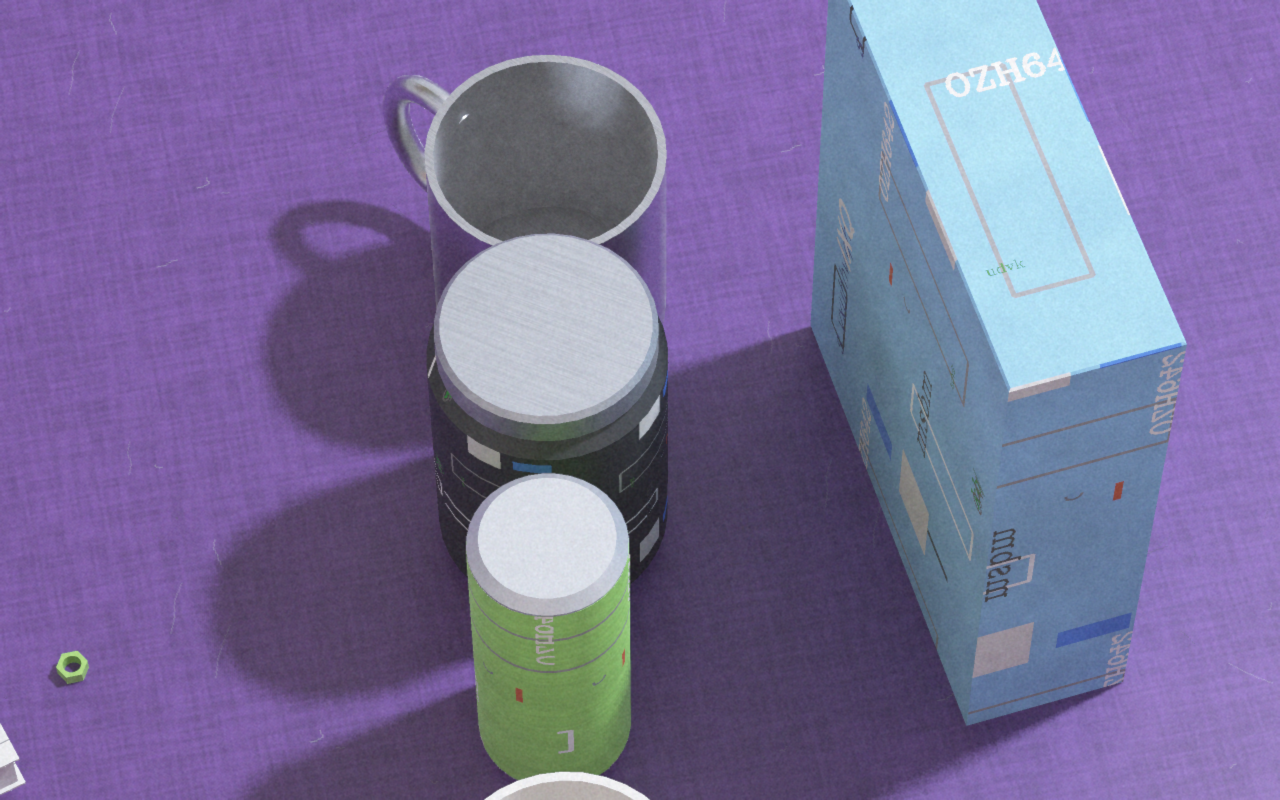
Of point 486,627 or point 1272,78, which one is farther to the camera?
point 1272,78

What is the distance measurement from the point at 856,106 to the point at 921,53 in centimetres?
4.7

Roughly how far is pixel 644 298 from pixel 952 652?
171 millimetres

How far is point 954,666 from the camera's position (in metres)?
1.582

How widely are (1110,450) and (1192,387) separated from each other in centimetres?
21.9

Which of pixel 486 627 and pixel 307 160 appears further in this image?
pixel 307 160

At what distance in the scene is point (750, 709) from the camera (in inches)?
62.70

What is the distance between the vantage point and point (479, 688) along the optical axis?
154.4cm

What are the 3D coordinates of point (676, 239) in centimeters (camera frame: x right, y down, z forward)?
(1.4, -6.0, 169.5)

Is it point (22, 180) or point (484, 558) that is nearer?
point (484, 558)

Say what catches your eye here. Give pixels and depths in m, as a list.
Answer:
- can (550, 626): 1.471 m
- nut (72, 659): 1.601 m

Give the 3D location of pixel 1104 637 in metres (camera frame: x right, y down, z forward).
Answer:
(0.160, 0.082, 1.562)

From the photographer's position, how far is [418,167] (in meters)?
1.674

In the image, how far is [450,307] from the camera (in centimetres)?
152.4

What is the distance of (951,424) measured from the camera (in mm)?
1486

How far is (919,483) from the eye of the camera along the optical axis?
1559 millimetres

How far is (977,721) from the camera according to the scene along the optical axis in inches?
62.52

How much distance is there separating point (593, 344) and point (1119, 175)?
28.2 cm
